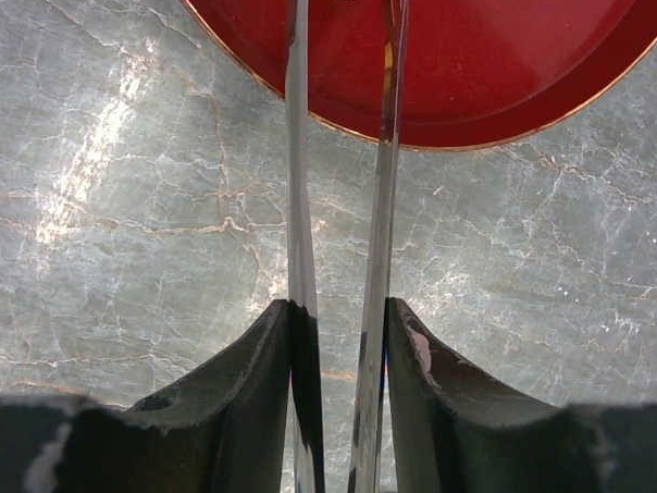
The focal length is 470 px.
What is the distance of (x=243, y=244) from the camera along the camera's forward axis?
10.14 inches

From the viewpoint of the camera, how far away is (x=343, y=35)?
22.7 centimetres

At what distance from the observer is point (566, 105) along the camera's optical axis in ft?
0.813

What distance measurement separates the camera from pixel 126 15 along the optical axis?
0.678 ft

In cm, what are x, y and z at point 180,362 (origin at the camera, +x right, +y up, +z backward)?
(-8.6, -6.8, -27.5)

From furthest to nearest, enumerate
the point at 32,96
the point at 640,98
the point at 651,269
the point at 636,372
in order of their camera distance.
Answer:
the point at 636,372, the point at 651,269, the point at 640,98, the point at 32,96

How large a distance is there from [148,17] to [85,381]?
0.193 metres

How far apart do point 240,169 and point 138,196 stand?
0.170 feet

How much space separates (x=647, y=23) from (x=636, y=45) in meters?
0.013

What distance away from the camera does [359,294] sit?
0.288 meters

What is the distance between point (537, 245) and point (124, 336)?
10.24 inches

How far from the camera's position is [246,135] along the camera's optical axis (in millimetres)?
237

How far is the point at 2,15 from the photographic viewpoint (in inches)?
7.73

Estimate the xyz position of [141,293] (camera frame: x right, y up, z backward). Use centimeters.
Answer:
(-9.9, -2.5, -25.4)

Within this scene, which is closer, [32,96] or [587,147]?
[32,96]

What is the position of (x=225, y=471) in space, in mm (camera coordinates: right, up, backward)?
(-14, -31, -65)

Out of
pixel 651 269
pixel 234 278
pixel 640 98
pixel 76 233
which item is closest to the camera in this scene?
pixel 76 233

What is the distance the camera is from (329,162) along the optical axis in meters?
0.252

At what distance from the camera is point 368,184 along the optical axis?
0.262 meters

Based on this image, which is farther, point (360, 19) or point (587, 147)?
point (587, 147)

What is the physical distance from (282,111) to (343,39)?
45mm

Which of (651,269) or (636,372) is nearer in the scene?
(651,269)

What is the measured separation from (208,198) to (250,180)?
24 millimetres
